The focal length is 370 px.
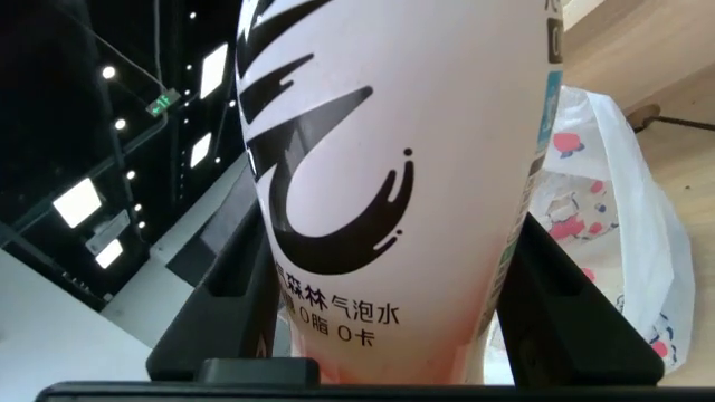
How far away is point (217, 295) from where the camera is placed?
0.271ft

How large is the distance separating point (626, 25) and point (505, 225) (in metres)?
0.453

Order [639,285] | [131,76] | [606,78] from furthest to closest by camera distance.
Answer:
[131,76]
[606,78]
[639,285]

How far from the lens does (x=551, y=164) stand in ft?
1.238

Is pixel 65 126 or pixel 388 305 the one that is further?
pixel 65 126

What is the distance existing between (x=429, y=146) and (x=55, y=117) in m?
4.275

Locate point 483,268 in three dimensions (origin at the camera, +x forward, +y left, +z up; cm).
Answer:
(7.4, -2.6, -1.4)

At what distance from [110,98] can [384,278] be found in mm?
4433

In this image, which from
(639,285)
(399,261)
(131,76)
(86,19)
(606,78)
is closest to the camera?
(399,261)

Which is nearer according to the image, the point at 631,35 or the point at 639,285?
the point at 639,285

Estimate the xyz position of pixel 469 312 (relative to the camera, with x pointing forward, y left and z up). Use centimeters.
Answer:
(7.9, -2.5, -2.4)

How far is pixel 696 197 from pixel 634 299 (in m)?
0.147

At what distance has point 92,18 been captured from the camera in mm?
2993

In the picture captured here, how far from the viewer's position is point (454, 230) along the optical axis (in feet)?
0.222

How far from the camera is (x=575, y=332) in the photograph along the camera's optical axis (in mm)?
71

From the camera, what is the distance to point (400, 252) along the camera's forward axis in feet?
0.227

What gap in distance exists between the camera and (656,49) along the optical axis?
1.285 feet

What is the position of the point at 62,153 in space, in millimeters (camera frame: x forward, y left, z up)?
(3565, 2864, 463)

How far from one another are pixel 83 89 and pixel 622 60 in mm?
4124

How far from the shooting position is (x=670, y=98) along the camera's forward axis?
0.397 metres

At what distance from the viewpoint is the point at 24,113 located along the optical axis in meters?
3.032

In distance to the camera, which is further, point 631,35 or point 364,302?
point 631,35

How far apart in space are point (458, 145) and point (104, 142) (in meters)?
4.748
